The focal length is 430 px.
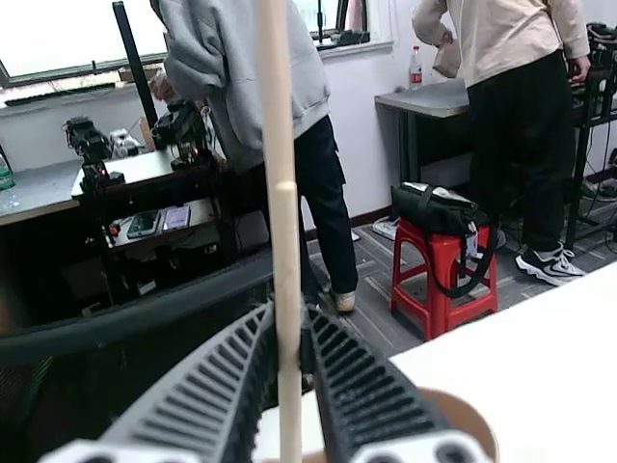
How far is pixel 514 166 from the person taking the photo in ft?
5.870

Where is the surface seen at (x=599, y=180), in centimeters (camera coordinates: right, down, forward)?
(166.2, -28.6, 249.8)

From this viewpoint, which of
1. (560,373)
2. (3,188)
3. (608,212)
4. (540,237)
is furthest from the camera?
(608,212)

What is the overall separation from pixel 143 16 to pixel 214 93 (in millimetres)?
897

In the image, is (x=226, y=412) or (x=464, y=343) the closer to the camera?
(x=226, y=412)

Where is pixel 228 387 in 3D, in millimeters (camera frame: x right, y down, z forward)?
(-17, 34, 94)

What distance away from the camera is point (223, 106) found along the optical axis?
120.8 cm

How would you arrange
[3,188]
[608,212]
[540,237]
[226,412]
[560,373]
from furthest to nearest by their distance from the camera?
[608,212] > [540,237] > [3,188] > [560,373] > [226,412]

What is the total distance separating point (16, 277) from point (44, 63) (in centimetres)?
91.1

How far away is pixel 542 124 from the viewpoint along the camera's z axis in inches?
62.94

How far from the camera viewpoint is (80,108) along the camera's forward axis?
1.760 metres

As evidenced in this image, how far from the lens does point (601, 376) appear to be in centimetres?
47.8

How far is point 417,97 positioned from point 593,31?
2.393ft

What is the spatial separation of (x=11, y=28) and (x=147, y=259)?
1.113 meters

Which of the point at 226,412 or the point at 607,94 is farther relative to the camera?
the point at 607,94

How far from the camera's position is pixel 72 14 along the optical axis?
5.603 ft

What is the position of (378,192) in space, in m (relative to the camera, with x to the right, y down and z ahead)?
(0.402, -0.222, 2.509)

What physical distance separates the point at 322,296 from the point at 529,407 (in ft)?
4.977

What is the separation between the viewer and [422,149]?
2.374 metres

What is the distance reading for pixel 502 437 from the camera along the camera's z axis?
43.4cm

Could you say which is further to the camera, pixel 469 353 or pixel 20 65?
pixel 20 65

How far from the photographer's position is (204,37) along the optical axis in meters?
1.081

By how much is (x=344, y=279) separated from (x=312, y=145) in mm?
600
